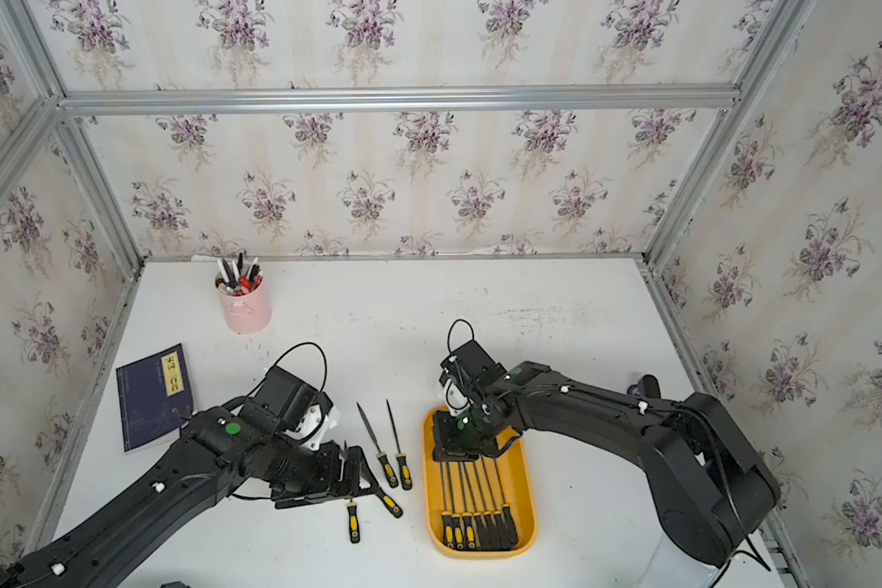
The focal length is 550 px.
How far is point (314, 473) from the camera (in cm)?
68.3
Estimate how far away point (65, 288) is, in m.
1.036
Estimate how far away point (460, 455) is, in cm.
80.9
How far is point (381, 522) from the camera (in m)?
0.863
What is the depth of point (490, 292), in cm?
118.4
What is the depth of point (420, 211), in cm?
118.4
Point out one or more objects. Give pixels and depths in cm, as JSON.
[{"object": "dark blue notebook", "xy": [154, 389], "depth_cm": 100.3}, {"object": "pink pen cup", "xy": [249, 312], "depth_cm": 103.5}, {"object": "pens in cup", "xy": [236, 279], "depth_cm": 106.8}]
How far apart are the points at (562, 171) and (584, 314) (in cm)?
29.8
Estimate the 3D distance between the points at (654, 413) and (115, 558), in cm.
49.7
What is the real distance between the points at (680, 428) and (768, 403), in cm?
57.4
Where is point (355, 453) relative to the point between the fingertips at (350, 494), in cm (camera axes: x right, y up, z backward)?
1.0, 7.5, 6.6
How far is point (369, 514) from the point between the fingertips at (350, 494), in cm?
12.5
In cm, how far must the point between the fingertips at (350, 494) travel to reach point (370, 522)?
12.6
